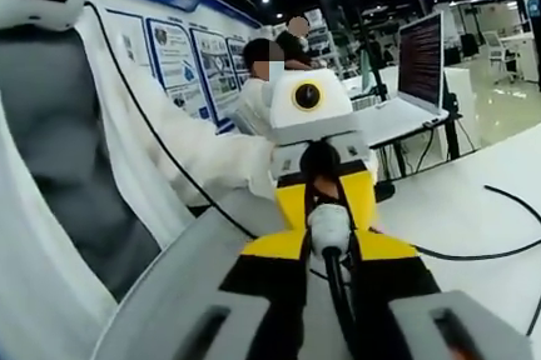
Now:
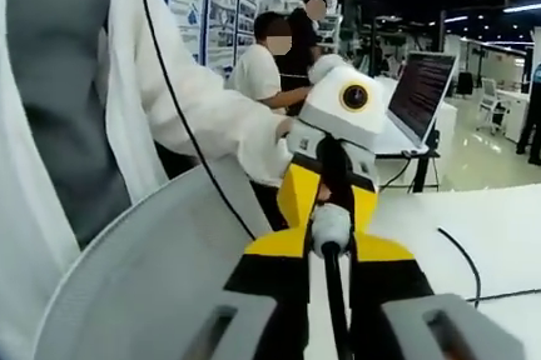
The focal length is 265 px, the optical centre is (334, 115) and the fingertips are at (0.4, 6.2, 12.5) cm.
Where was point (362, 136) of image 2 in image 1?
[341, 123]
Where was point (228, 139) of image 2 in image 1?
[237, 179]
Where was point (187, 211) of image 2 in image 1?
[221, 245]
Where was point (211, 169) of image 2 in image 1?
[222, 208]
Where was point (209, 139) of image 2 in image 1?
[218, 184]
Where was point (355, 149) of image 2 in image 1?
[339, 138]
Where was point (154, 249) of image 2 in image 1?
[190, 285]
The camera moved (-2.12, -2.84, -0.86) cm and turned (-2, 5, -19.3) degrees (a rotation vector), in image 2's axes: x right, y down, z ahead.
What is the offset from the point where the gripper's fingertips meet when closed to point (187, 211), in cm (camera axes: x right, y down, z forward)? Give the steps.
Match in image 1: (221, 245)
Lens distortion: large, but it mostly cancels out here
With the camera's turn undone = (221, 245) rotated by (2, -5, 19.3) degrees = (158, 190)
Disparity in x = 158 - 187 = -29 px
Pixels from centre = 158 - 334 = -176 px
Depth = (focal length * move right - pixels from centre * move ahead) / disparity = (265 * (-2.12) - (-176) * (-0.86)) / (-29) = (-561.8 - 151.36) / (-29) = -713.16 / (-29) = 24.6 cm
Right of the camera: about -16.3 cm
Down from the camera: about 10.7 cm
Offset = (right, down, depth) - fingertips = (-16.3, 10.7, 24.6) - (0.4, 6.2, 12.5) = (-16.7, 4.5, 12.1) cm
Would closing now pinch that exact spot? no
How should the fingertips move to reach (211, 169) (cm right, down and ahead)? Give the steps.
Match in image 1: (222, 208)
Lens distortion: too large to triangulate
Estimated depth: about 30.2 cm
Right of the camera: about -15.5 cm
Down from the camera: about 6.8 cm
Offset = (right, down, depth) - fingertips = (-15.5, 6.8, 30.2) - (0.4, 6.2, 12.5) = (-15.9, 0.6, 17.7) cm
Would closing now pinch that exact spot? no
